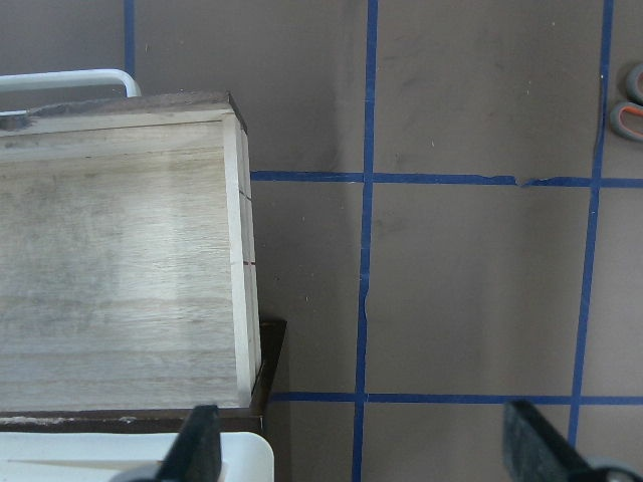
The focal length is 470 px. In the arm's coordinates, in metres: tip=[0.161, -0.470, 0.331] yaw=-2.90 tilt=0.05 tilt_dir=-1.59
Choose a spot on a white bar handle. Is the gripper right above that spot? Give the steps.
White bar handle: pixel (98, 75)
Where the gripper would land: (333, 280)
Gap right in the image ≈ -0.175 m
Gap up in the image ≈ 0.177 m
Image right, in the arm's axes = (cos(yaw), sin(yaw)) = (cos(-2.90), sin(-2.90)) = (-0.971, -0.239)
Image up, in the arm's axes = (-sin(yaw), cos(yaw)) = (0.239, -0.971)
Move = gap right · image right + gap up · image up = -0.175 · (-0.971, -0.239) + 0.177 · (0.239, -0.971) = (0.212, -0.130) m
New position = tip + move = (0.161, -0.470) + (0.212, -0.130) = (0.373, -0.600) m
Length of the move = √(0.212² + (-0.130)²) = 0.249 m
Lined up (within 0.02 m)? 0.249 ≥ 0.02, so no
